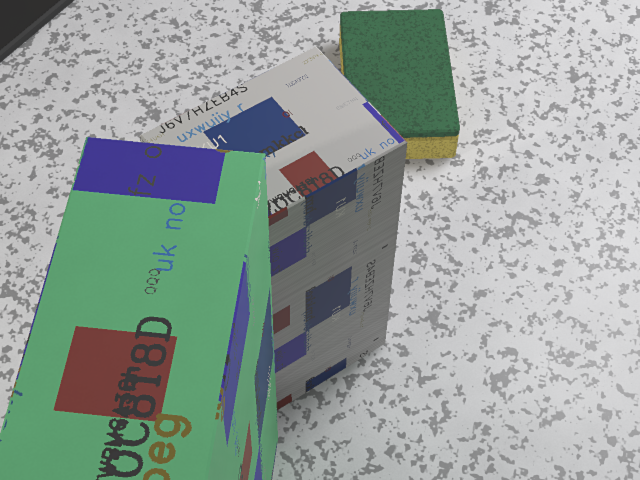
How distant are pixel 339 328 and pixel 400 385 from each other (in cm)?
5.5

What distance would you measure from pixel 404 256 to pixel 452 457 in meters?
0.117

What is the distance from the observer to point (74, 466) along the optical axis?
0.331 meters

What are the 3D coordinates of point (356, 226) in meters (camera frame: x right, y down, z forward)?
(0.015, -0.006, 0.498)

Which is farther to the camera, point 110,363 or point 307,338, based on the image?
point 307,338

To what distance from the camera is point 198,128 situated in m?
0.476

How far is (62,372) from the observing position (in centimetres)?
34.8

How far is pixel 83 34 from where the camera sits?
728mm

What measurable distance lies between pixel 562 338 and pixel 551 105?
15.7 centimetres

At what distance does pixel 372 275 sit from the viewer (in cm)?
54.1

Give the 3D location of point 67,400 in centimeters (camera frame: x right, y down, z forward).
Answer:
(-7.2, 4.6, 34.2)

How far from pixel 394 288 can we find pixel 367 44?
15.3 cm

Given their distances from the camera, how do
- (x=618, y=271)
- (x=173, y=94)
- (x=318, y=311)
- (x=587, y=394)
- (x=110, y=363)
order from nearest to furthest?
(x=110, y=363)
(x=318, y=311)
(x=587, y=394)
(x=618, y=271)
(x=173, y=94)

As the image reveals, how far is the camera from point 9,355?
0.602 metres

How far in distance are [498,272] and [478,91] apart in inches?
5.02

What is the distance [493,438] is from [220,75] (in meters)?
0.275

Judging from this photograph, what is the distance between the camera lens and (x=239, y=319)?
368mm

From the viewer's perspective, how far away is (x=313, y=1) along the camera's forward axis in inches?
29.38

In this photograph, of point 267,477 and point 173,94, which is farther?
point 173,94

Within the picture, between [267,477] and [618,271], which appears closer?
[267,477]

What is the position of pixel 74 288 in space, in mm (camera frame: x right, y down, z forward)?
(-75, 15, 364)

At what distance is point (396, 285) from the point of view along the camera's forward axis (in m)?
0.627

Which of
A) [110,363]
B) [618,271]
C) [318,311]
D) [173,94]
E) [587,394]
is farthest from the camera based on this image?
[173,94]
